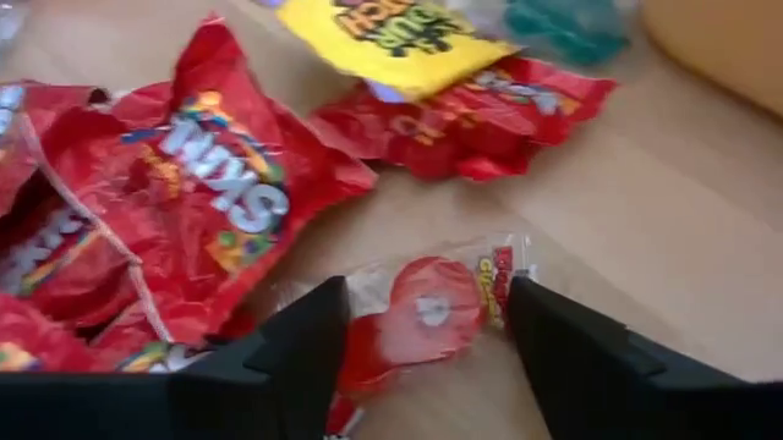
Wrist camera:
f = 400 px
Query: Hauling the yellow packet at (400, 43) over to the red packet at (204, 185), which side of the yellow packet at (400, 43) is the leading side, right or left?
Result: left
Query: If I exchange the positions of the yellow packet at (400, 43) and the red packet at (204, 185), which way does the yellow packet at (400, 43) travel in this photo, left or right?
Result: left
